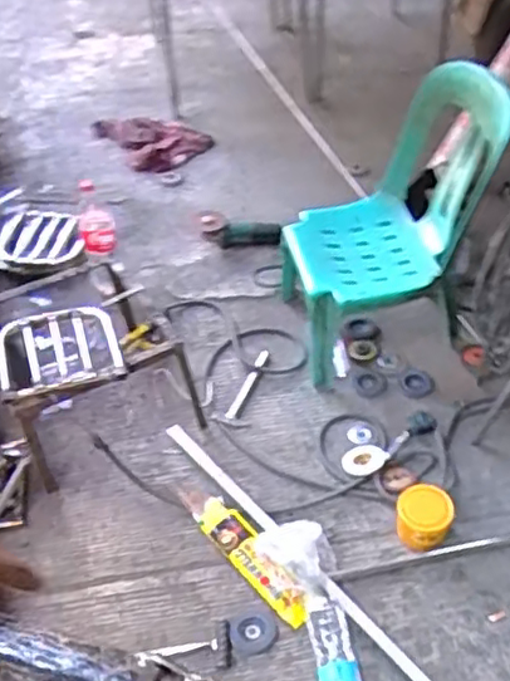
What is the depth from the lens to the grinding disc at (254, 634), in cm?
154.5
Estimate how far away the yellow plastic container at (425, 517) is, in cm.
166.6
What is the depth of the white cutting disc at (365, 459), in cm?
179.8
